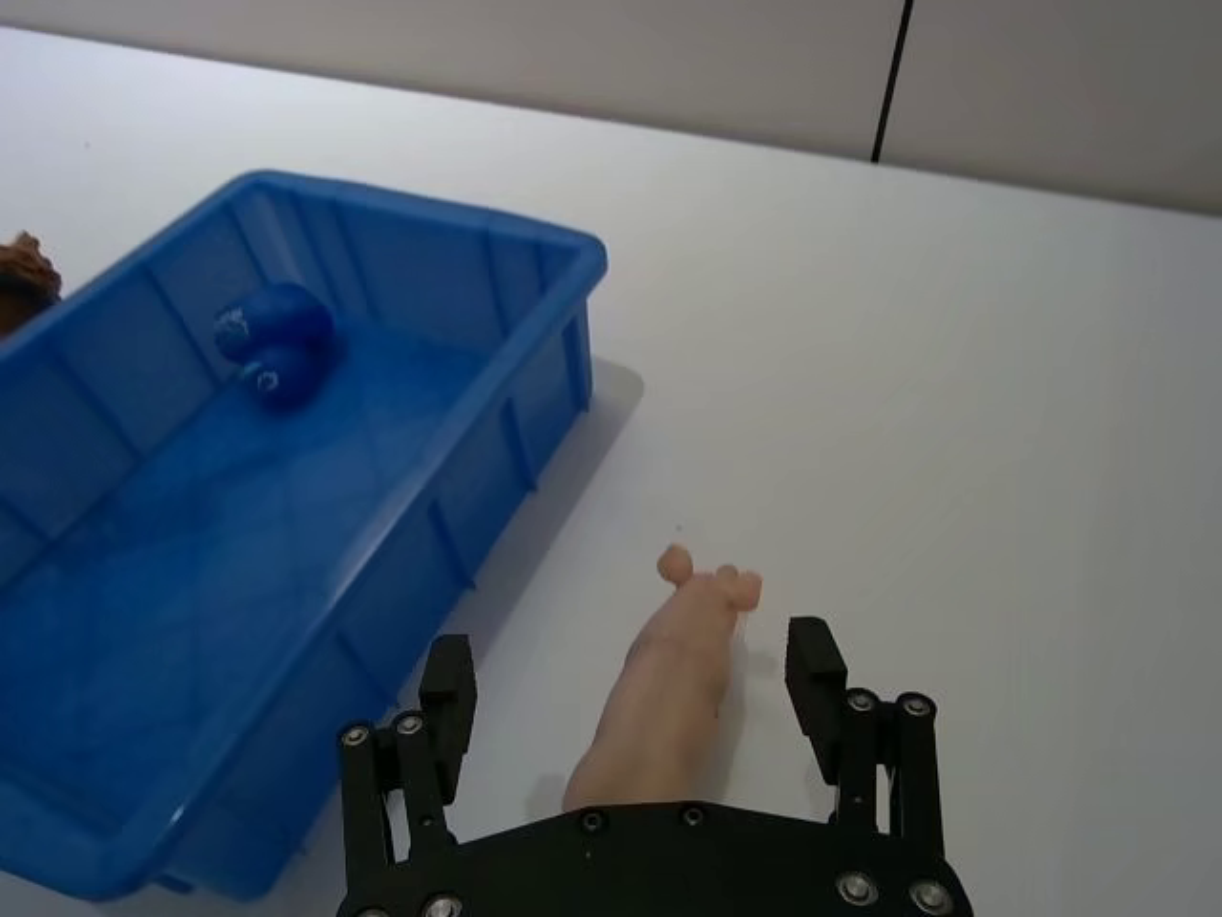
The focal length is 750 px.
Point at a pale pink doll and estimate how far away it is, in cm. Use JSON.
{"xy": [667, 673], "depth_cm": 19.3}
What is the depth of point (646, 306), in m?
0.368
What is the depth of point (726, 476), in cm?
29.5
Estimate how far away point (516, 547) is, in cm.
27.8
